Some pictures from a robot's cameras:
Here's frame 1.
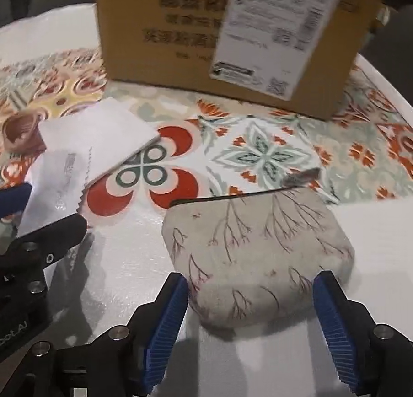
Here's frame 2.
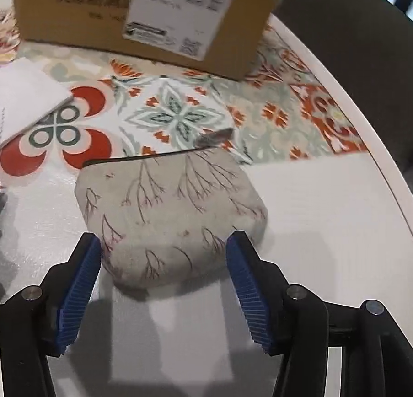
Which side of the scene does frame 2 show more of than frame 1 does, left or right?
right

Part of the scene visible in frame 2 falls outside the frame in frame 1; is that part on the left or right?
right

